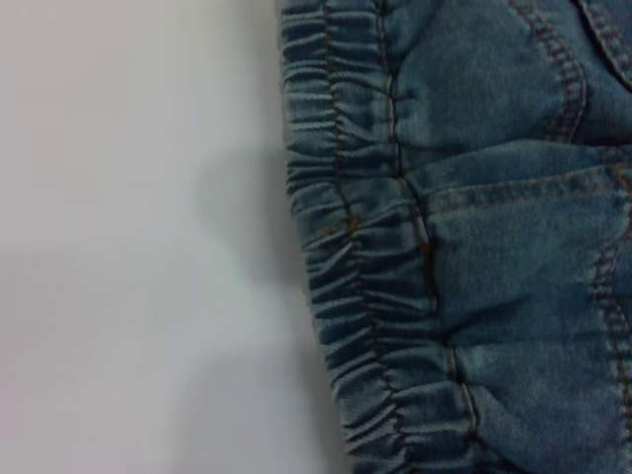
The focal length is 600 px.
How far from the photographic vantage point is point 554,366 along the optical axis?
0.685ft

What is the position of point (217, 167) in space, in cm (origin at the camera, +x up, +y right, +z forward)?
(2.9, -3.7, 23.9)

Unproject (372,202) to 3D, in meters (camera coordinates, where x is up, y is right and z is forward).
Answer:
(0.014, 0.024, 0.230)

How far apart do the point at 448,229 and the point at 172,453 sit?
0.124 meters

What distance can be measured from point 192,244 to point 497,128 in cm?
12.6

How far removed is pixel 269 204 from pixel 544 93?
116 millimetres

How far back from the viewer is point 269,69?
0.834 ft

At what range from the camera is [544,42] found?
0.809 feet

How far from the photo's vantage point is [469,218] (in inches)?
8.59

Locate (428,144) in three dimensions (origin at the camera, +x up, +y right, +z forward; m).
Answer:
(0.038, 0.047, 0.239)

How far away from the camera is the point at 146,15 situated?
0.259 meters

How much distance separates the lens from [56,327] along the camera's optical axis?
0.217 meters

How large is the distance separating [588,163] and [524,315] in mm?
63

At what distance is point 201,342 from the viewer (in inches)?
8.57

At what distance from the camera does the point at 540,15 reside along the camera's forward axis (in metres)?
0.255

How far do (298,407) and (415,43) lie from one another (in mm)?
154

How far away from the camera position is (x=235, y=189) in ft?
0.778

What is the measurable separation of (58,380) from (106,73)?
0.405ft
